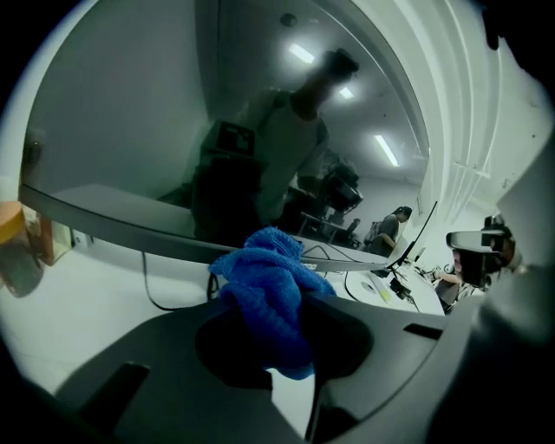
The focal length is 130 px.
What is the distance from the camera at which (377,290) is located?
16.16 inches
